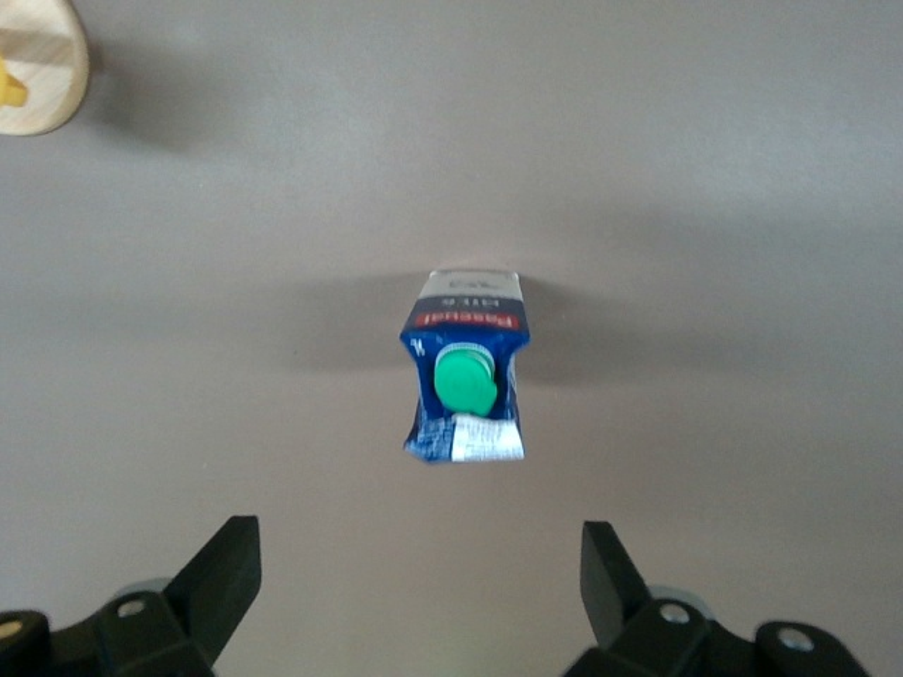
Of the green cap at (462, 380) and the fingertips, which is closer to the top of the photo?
the green cap at (462, 380)
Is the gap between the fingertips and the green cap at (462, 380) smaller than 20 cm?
yes
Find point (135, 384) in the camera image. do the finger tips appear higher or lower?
lower
